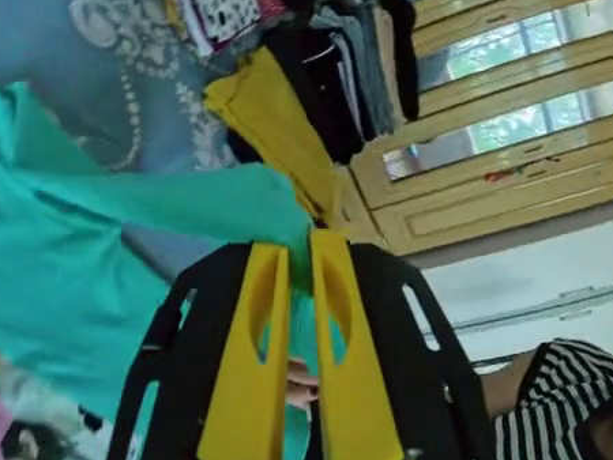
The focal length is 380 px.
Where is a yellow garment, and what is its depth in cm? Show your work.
Pixel: (262, 105)
Edges: (235, 74), (331, 211)
Size in pixels = sqrt((331 - 235)^2 + (211 - 74)^2) = 167 px
True size: about 46.2 cm
Distance = focal length * true size / size in pixels = 380 * 46.2 / 167 = 105.1 cm
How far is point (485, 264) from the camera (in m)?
2.451
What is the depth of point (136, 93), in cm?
69.5
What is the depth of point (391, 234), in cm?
262.0
